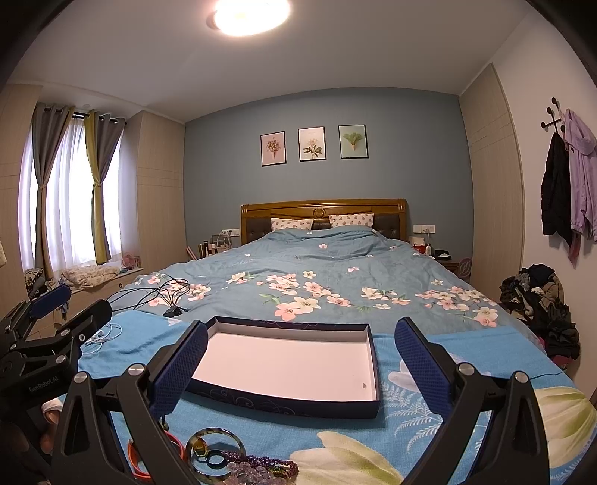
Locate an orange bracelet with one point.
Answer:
(134, 462)

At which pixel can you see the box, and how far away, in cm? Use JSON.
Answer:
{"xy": [284, 405], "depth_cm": 22.0}

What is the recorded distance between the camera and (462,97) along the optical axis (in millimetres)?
1614

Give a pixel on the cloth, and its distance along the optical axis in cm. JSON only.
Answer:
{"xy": [404, 410], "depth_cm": 20.8}

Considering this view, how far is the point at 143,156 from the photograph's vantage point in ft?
6.587

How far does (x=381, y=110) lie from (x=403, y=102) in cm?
30.6

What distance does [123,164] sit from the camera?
198.7cm

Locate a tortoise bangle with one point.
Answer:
(242, 440)

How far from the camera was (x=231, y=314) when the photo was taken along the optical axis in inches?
24.97

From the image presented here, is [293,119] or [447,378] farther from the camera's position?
[293,119]

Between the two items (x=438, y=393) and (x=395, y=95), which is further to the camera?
(x=395, y=95)

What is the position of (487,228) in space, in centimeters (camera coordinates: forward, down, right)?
(172.2, -30.7, 188.5)

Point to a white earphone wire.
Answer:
[101, 338]

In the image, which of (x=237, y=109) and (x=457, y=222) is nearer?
(x=457, y=222)

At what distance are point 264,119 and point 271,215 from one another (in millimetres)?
1209

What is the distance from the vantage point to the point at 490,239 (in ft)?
5.489

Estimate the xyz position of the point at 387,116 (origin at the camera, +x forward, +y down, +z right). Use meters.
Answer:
(2.026, -1.555, 0.965)

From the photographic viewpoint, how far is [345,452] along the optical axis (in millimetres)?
163

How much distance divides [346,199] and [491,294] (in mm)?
1811

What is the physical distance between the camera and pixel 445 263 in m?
2.005

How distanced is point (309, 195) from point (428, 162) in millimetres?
1373

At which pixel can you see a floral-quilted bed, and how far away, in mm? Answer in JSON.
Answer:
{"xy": [317, 284], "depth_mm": 946}

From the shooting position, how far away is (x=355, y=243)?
1.830 metres
